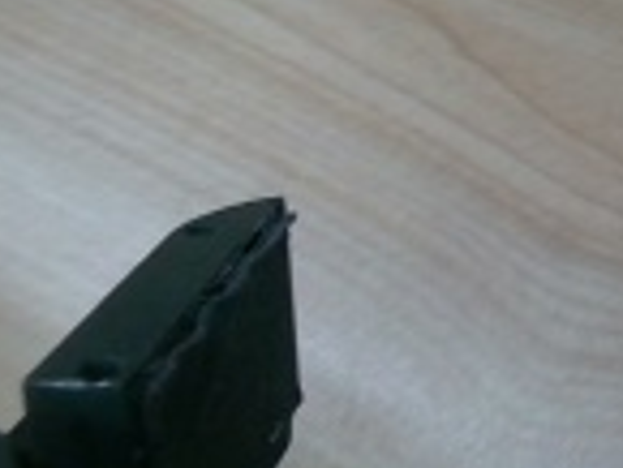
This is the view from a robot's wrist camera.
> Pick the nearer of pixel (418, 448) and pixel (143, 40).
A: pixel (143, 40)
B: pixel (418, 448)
B
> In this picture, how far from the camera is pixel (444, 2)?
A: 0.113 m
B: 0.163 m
B
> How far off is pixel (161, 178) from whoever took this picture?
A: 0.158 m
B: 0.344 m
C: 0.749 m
A
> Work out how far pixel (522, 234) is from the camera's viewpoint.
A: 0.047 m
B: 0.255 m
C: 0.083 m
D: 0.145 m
D
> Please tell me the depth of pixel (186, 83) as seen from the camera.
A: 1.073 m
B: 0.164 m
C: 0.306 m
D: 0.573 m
B
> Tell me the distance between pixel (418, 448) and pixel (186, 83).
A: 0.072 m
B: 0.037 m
A
